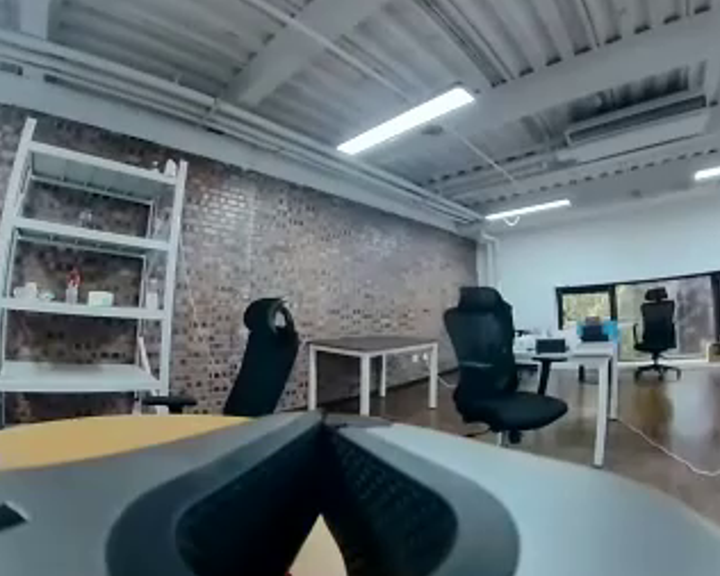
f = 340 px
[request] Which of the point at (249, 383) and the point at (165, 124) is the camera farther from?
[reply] point at (165, 124)
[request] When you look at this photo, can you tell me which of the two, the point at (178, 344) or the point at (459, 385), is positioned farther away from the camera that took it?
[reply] point at (178, 344)
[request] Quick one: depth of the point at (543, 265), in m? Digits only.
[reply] 5.06
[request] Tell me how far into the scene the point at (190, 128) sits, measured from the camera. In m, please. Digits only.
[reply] 2.47
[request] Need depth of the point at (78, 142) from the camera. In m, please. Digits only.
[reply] 1.85
